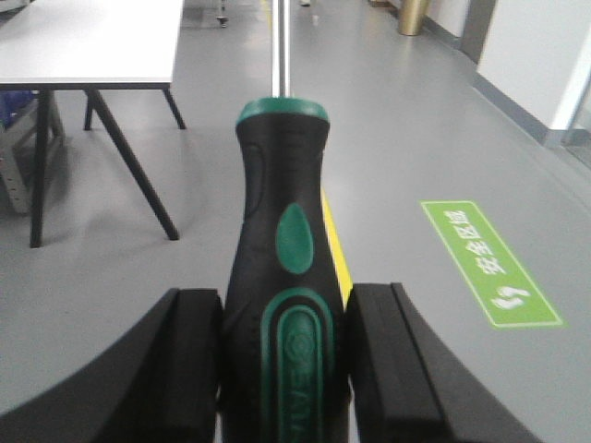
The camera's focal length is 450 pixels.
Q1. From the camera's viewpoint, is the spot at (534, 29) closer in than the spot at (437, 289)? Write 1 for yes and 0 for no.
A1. 0

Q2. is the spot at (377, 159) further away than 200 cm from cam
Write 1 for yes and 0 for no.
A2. 1

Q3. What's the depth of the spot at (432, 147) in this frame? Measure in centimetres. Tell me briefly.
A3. Roughly 252 cm.

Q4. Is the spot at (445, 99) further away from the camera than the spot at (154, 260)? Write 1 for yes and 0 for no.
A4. 1

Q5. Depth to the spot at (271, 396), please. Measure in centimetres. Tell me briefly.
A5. The spot at (271, 396) sits about 10 cm away.

